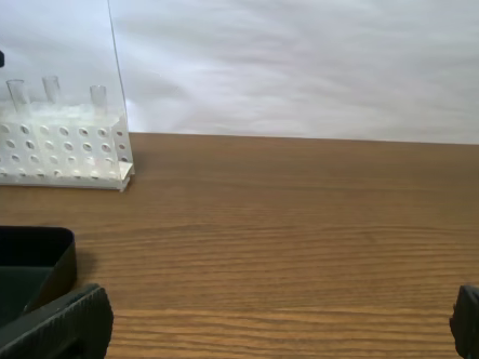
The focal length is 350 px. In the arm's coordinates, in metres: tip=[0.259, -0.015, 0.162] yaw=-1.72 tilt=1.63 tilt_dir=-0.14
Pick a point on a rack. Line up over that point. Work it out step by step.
Rack: pixel (44, 151)
Where the gripper would land: below the image
Gap right in the image ≈ -0.303 m
Gap up in the image ≈ 0.304 m
Image right, in the arm's axes = (cos(yaw), sin(yaw)) = (cos(-1.72), sin(-1.72)) = (-0.149, -0.989)
Image up, in the arm's axes = (-sin(yaw), cos(yaw)) = (0.989, -0.149)
Move = gap right × image right + gap up × image up = -0.303 × (-0.149, -0.989) + 0.304 × (0.989, -0.149) = (0.346, 0.254) m
Target = tip + move = (0.259, -0.015) + (0.346, 0.254) = (0.605, 0.239) m
Distance to move = √(0.346² + 0.254²) = 0.429 m
Already lined up (within 0.02 m)? 0.429 ≥ 0.02, so no
